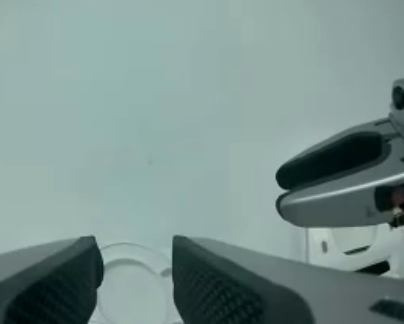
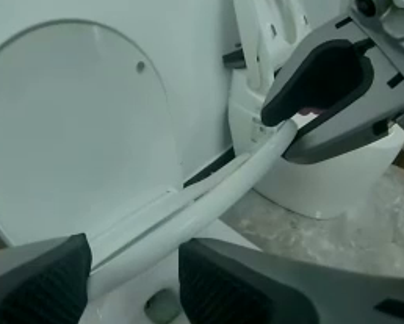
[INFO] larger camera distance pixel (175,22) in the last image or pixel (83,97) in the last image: pixel (175,22) in the last image
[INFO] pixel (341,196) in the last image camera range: 921 millimeters
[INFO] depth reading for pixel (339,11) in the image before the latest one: 966 millimeters
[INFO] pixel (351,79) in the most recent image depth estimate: 201 millimeters
